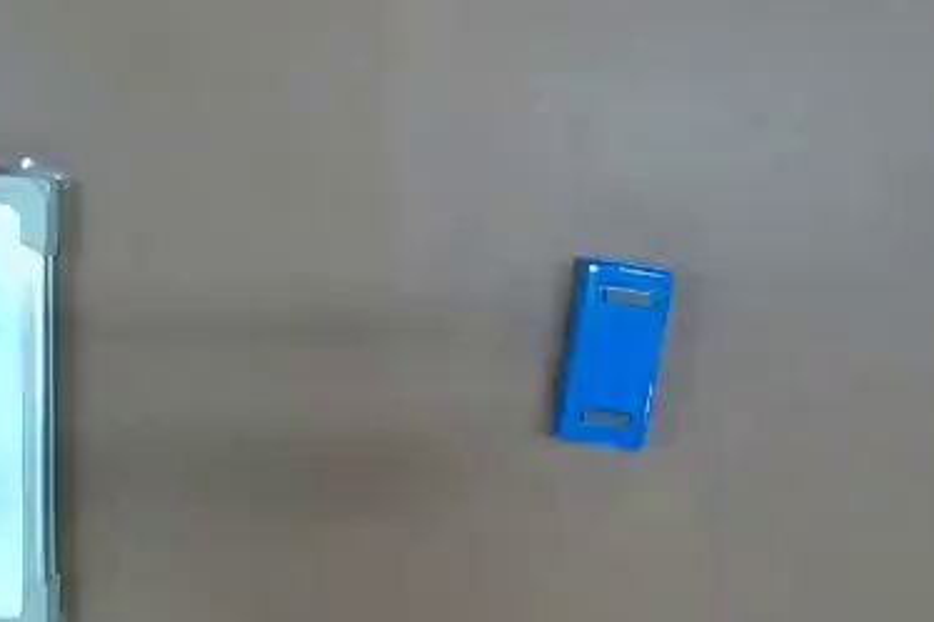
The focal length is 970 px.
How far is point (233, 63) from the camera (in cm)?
57.7
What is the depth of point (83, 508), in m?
0.609
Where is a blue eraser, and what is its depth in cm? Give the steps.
Pixel: (620, 298)
Edge pixels: (601, 443), (625, 262)
Size in pixels = √((625 − 601)² + (443 − 262)²) = 183 px
Physical size ≈ 10.7 cm
Distance = focal length × physical size / size in pixels = 970 × 10.7 / 183 = 56.7 cm
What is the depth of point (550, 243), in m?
0.588
